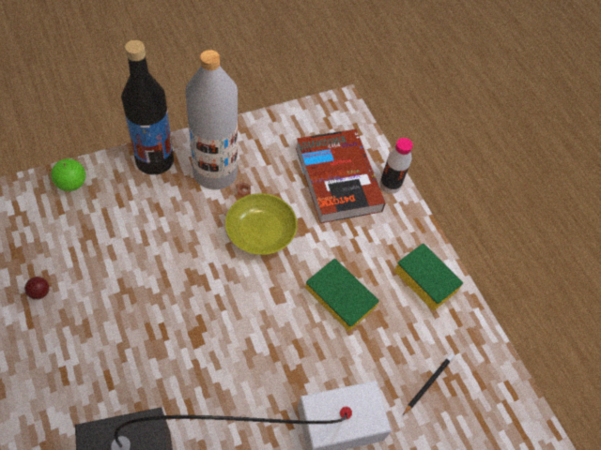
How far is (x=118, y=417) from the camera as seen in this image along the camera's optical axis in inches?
34.90

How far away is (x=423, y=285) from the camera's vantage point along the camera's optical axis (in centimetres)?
116.0

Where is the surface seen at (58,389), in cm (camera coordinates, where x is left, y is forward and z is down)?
(39.1, 104.7, 26.6)

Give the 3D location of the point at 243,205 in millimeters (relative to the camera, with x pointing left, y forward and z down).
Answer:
(109, 1242, -37)

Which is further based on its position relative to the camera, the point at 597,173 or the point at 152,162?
the point at 597,173

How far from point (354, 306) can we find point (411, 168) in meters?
1.492

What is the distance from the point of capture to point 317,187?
4.128ft

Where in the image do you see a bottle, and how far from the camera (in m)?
(396, 166), 1.228 m

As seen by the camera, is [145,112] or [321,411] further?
[145,112]

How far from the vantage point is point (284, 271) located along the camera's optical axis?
1.193 metres

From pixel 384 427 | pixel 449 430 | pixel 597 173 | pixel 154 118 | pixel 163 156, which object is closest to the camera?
pixel 384 427

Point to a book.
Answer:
(339,175)

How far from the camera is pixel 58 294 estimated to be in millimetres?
1131

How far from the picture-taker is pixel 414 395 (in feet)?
3.582

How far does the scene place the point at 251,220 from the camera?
123.9 cm

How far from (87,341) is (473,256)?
5.275 feet

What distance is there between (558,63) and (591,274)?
3.538 ft

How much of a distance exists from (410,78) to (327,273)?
6.021 feet

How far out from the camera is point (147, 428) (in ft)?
2.894
